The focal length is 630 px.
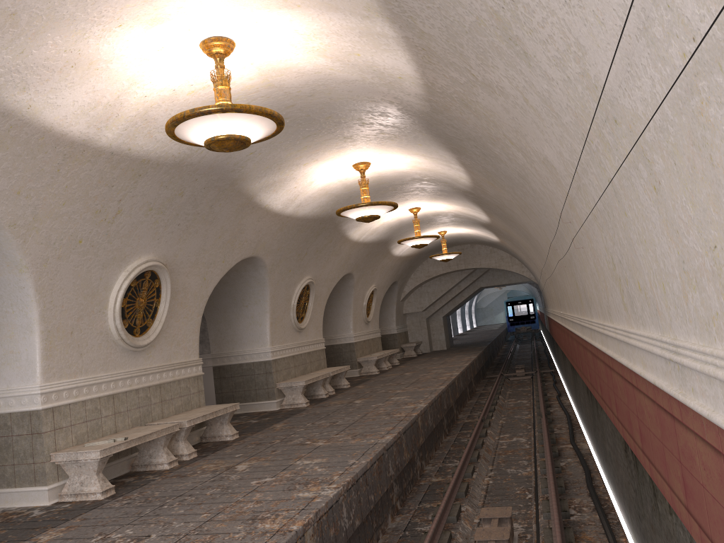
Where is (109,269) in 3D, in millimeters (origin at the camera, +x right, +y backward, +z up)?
(-2995, -7451, 21)

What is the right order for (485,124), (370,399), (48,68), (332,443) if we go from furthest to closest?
(370,399) > (332,443) > (485,124) > (48,68)

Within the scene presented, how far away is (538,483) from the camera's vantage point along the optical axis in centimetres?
876

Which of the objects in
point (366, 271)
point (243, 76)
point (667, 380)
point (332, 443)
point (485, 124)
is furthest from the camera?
point (366, 271)

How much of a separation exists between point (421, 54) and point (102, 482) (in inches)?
207

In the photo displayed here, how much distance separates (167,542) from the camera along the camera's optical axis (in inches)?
185

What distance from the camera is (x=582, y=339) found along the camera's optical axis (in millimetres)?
7799

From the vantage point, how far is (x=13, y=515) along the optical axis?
20.2 feet

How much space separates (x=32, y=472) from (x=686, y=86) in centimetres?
696

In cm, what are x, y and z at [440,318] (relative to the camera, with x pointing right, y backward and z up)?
(333, -2648, -199)

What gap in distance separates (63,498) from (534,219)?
6450 millimetres

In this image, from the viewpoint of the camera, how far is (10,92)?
4.95 metres

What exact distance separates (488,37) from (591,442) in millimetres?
8854

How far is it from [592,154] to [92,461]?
18.7 feet

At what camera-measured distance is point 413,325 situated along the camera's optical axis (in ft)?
85.1

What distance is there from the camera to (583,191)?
3.88 m

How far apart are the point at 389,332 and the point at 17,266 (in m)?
18.4

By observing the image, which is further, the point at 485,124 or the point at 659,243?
the point at 485,124

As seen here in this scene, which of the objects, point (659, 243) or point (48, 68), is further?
point (48, 68)

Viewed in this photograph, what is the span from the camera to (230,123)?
5084 mm

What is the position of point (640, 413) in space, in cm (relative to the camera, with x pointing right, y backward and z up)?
(175, -393, -89)

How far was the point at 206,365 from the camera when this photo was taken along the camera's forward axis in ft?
41.5
